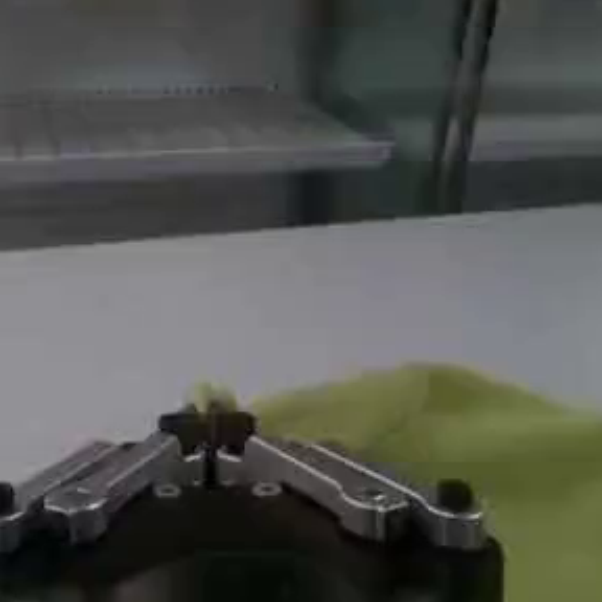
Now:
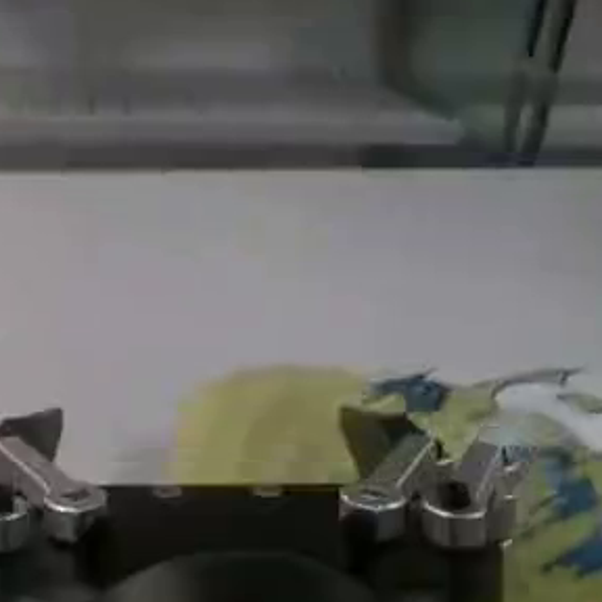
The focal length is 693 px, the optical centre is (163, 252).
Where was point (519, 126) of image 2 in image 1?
[446, 145]
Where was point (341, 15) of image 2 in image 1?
[266, 33]
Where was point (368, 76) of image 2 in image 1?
[295, 92]
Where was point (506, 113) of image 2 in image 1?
[434, 133]
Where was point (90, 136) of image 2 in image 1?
[22, 176]
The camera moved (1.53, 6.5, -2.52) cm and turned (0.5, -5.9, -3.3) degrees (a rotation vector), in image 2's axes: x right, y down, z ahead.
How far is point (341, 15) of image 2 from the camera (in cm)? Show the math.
Match in image 1: (266, 33)
Lens distortion: small
Without the rotation = (266, 33) rotated by (-0.5, 5.9, 3.3) degrees = (353, 43)
Shift in y = 43 - 15 = 28 px
Pixels from centre = 43 - 252 = -209 px
Depth = (focal length × move down - pixels from centre × move ahead) / shift = (693 × 6.5 - (-209) × (-2.52)) / 28 = (4504.5 - 526.68) / 28 = 3977.82 / 28 = 142.1 cm
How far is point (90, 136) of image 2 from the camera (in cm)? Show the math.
Match in image 1: (22, 176)
Lens distortion: small
Without the rotation = (22, 176) rotated by (-0.5, 5.9, 3.3) degrees = (99, 177)
Shift in y = 177 - 136 = 41 px
Pixels from centre = 177 - 252 = -75 px
Depth = (focal length × move down - pixels from centre × move ahead) / shift = (693 × 6.5 - (-75) × (-2.52)) / 41 = (4504.5 - 189) / 41 = 4315.5 / 41 = 105.3 cm
